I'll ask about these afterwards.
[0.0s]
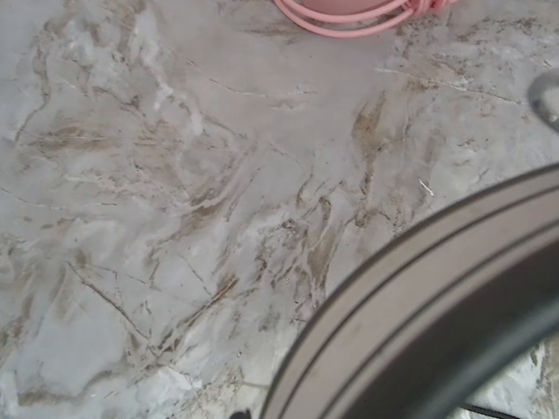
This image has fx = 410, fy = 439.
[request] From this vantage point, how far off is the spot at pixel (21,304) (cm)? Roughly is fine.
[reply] About 32 cm.
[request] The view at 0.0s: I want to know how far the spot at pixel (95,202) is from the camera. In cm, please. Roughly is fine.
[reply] About 35 cm.
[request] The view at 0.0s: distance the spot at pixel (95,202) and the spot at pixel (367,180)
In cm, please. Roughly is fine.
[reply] About 24 cm.
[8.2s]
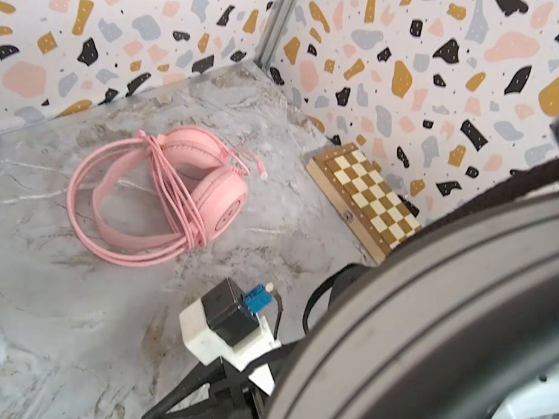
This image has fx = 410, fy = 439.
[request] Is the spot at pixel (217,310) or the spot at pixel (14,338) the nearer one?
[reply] The spot at pixel (217,310).
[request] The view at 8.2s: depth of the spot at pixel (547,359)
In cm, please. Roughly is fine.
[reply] About 5 cm.
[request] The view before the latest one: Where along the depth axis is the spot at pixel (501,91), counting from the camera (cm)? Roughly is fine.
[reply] About 39 cm.
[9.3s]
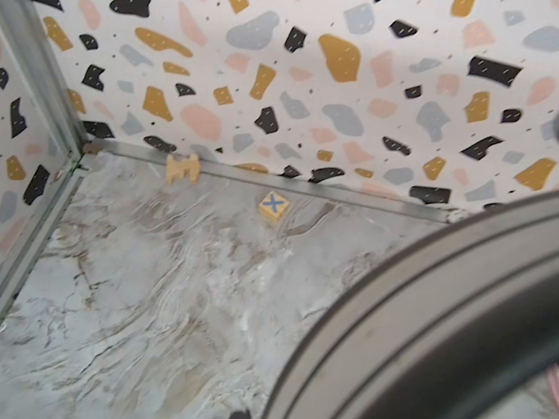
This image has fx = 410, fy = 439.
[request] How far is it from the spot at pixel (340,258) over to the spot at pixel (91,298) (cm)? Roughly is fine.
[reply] About 30 cm.
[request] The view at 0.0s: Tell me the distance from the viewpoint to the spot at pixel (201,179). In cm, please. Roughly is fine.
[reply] About 36 cm.
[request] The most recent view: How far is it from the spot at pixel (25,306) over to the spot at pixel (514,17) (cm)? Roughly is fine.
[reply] About 58 cm.
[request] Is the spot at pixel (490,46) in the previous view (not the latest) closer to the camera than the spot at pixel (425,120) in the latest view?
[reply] No.
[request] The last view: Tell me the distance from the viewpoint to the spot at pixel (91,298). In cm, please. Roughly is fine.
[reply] About 47 cm.
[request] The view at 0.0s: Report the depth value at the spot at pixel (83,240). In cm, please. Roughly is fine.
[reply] About 34 cm.
